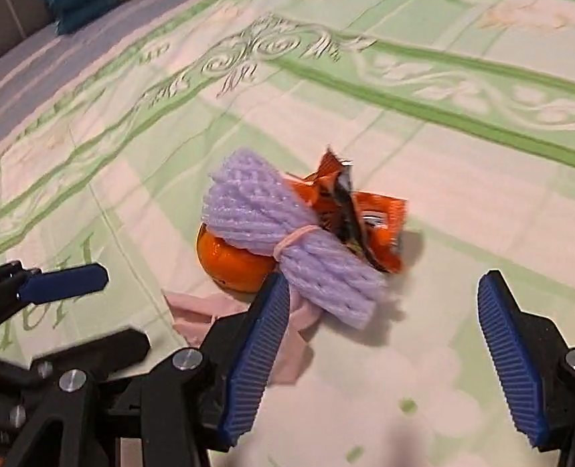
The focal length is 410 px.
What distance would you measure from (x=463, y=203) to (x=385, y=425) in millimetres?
156

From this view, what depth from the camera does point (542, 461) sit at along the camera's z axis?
14.6 cm

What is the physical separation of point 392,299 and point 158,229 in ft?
0.730

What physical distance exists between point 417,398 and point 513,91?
0.271 m

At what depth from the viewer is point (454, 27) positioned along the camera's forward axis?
1.326ft

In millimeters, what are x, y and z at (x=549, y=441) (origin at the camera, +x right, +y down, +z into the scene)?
(47, 43, 61)

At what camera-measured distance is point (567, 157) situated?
241 millimetres

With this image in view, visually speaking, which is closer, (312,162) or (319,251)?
(319,251)

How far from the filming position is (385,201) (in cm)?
25.0

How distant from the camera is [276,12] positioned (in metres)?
0.602

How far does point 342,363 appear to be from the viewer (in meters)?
0.229

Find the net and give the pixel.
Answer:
(285,233)

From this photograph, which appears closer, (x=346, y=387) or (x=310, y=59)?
(x=346, y=387)

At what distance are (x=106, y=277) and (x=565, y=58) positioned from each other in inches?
16.97

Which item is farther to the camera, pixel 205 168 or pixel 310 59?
pixel 310 59

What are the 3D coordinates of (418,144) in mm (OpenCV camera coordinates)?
(105, -71, 315)

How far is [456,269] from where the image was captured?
0.234m

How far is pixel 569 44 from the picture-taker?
314 millimetres

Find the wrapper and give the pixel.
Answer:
(365, 220)
